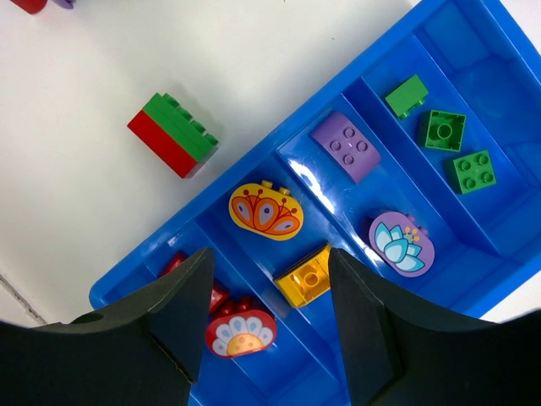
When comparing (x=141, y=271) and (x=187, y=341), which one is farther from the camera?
(x=141, y=271)

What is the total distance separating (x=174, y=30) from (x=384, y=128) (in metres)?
0.203

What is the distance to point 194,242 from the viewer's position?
0.308 m

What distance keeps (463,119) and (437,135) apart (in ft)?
0.080

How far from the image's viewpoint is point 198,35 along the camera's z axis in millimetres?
294

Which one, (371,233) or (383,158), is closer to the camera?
(371,233)

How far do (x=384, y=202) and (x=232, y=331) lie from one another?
0.178 m

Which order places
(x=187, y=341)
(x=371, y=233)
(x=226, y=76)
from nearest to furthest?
(x=187, y=341) < (x=371, y=233) < (x=226, y=76)

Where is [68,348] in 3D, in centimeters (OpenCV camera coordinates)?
(-2.8, 1.9, 4.5)

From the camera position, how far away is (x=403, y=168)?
302mm

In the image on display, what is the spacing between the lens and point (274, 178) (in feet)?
0.996

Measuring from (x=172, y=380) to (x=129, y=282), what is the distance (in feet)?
0.663

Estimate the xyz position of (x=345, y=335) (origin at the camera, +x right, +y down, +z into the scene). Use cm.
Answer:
(2.5, 4.6, 11.9)

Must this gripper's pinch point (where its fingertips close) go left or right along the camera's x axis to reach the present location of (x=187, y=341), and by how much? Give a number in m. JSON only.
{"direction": "left", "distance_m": 0.025}

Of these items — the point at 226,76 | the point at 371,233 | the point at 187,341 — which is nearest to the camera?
the point at 187,341

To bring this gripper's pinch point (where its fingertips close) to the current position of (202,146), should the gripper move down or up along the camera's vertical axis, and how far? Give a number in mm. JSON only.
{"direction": "up", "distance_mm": 72}

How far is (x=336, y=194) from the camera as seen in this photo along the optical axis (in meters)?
0.306

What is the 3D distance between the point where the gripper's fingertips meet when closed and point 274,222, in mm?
127

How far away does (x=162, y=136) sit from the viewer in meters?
0.274

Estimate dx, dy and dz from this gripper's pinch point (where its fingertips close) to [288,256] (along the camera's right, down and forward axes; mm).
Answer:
(14, 25, 163)

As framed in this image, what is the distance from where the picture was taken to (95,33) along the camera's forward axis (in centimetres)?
29.3

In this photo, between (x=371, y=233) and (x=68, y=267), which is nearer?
(x=371, y=233)

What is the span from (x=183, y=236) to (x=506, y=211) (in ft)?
0.973

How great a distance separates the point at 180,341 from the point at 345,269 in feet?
0.194

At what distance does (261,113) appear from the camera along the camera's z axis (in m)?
0.302

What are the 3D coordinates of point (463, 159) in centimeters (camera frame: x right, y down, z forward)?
(16.1, -4.1, 28.4)

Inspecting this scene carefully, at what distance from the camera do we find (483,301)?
0.772 ft
